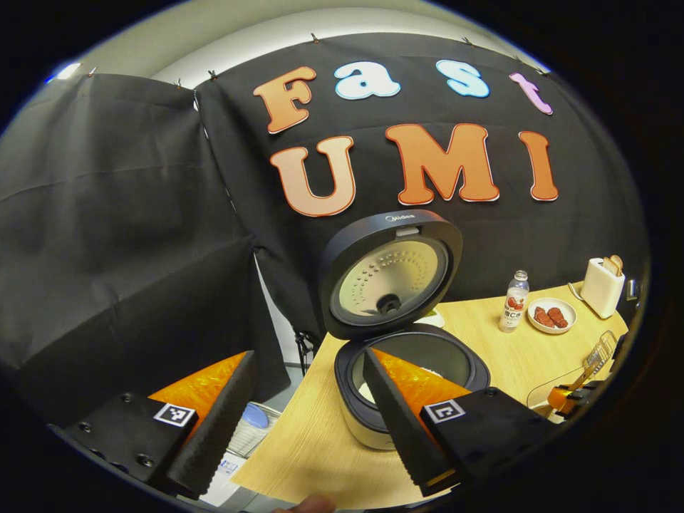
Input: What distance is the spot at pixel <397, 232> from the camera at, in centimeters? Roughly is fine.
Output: 27 centimeters
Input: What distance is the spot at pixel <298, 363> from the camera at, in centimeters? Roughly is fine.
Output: 128 centimeters
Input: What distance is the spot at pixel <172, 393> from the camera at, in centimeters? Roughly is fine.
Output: 7 centimeters
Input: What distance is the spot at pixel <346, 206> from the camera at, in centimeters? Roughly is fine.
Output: 78 centimeters
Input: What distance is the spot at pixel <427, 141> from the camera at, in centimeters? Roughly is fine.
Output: 62 centimeters
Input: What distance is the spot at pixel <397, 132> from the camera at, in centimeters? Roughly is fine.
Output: 63 centimeters
